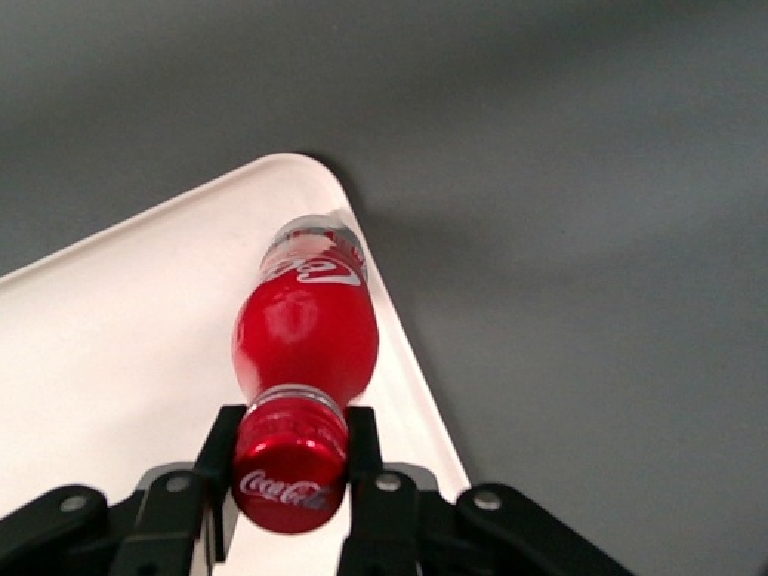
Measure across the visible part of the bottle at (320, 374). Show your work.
Actual size ~ 4.4 cm
Endpoints: (237, 374), (372, 374)
Apparent size = 372 - 237 = 135 px
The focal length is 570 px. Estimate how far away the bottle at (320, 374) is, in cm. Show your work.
Depth = focal length * actual size / apparent size = 570 * 4.4 / 135 = 18.6 cm
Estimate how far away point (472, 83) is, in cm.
30.7
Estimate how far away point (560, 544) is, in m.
0.09
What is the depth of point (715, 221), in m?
0.31
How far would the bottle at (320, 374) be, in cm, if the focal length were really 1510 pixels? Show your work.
Depth = focal length * actual size / apparent size = 1510 * 4.4 / 135 = 49.2 cm
